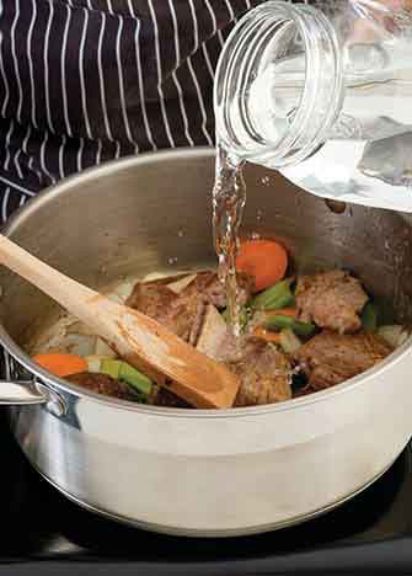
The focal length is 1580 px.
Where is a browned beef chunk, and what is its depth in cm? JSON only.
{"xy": [182, 303], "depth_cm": 92.3}
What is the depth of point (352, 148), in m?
0.777
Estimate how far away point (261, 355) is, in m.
0.855
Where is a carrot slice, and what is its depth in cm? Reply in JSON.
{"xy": [62, 363], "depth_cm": 87.9}
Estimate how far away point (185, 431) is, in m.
0.731
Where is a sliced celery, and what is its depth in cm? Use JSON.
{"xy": [290, 325], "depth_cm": 93.0}
